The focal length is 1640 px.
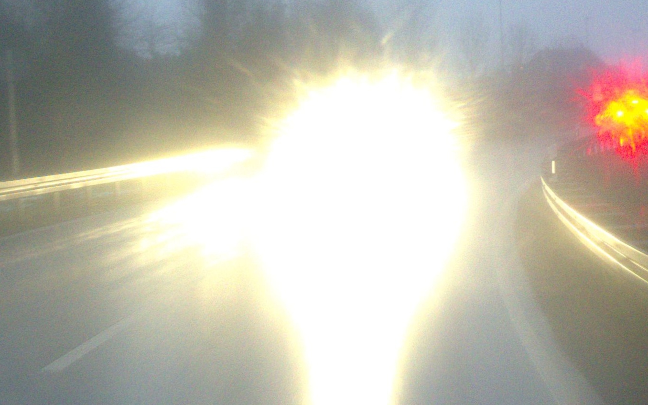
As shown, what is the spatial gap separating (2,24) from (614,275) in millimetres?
56113

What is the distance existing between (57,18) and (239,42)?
1481cm

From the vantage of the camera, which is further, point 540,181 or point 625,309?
point 540,181

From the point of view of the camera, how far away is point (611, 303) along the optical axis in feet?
51.8

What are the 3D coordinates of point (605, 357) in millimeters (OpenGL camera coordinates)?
(2071, -1132, -12028)

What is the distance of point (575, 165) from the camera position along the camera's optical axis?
78.8ft

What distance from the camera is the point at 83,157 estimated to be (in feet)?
220

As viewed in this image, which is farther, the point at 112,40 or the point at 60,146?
the point at 60,146

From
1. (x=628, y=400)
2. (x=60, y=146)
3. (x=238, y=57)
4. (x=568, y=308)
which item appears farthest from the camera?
(x=60, y=146)

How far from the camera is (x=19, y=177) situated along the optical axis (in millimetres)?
22838

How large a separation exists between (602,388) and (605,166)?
45.5 ft

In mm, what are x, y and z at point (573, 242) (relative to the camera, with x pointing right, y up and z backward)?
(3678, -582, -24090)

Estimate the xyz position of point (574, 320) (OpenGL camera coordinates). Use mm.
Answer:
(2194, -1028, -14333)

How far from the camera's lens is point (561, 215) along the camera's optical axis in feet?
78.7

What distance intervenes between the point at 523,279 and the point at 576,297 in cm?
151

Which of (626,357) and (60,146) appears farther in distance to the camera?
(60,146)

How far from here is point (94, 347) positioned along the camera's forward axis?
38.5ft

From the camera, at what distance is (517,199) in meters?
24.2

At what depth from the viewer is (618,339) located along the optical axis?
13.3 m

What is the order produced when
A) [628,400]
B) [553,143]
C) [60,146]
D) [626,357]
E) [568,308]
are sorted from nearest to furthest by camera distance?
[628,400] → [626,357] → [568,308] → [553,143] → [60,146]

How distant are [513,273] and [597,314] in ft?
14.8

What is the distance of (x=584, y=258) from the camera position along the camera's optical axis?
71.1ft

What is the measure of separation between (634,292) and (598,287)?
80 cm
